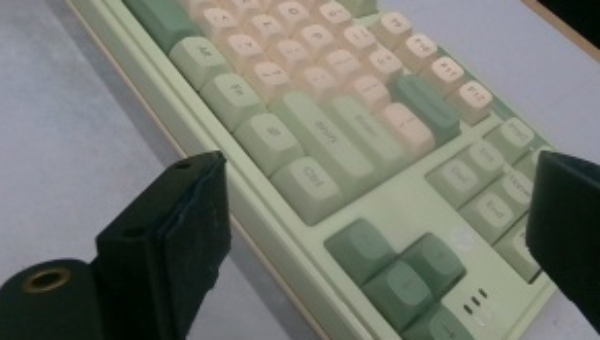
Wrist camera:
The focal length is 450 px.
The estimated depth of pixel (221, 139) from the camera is 167 mm.
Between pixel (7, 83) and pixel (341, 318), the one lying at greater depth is pixel (7, 83).
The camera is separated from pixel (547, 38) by 382 mm.
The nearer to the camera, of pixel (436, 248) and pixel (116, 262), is pixel (116, 262).
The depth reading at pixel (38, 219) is 152 mm.
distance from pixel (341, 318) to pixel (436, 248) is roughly 42 mm
